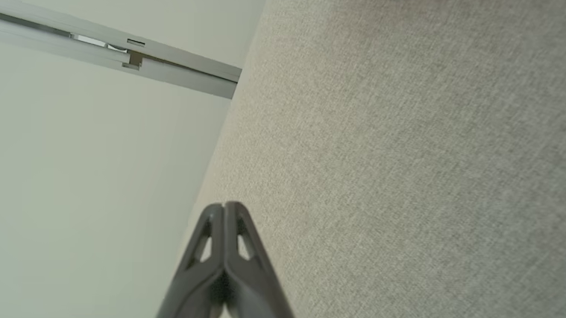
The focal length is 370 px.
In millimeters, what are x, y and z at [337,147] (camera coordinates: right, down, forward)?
(34, -7, 246)

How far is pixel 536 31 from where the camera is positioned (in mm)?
164

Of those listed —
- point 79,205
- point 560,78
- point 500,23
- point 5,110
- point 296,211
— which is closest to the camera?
point 560,78

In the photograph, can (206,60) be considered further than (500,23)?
Yes

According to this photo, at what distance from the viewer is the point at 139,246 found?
3.172ft

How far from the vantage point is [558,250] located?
0.470ft

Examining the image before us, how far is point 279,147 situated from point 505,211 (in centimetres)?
17.8

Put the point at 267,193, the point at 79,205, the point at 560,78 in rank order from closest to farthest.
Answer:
the point at 560,78, the point at 267,193, the point at 79,205

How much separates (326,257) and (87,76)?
68.8cm

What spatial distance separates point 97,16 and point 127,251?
0.62 meters

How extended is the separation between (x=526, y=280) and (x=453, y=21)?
0.395 feet

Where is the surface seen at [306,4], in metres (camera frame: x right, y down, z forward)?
(0.019, -0.130, 0.330)

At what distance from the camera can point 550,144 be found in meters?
0.15

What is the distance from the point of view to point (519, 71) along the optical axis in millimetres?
166

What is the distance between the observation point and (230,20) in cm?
75.9

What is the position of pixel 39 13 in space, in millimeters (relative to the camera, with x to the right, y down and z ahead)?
(-452, -277, 632)

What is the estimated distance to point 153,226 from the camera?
0.95 meters

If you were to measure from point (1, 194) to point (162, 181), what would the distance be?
387 millimetres

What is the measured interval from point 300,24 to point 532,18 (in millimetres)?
192

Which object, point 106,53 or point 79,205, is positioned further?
point 79,205

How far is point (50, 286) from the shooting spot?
93.3cm

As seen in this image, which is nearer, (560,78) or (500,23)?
(560,78)

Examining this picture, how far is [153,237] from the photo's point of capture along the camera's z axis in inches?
38.03
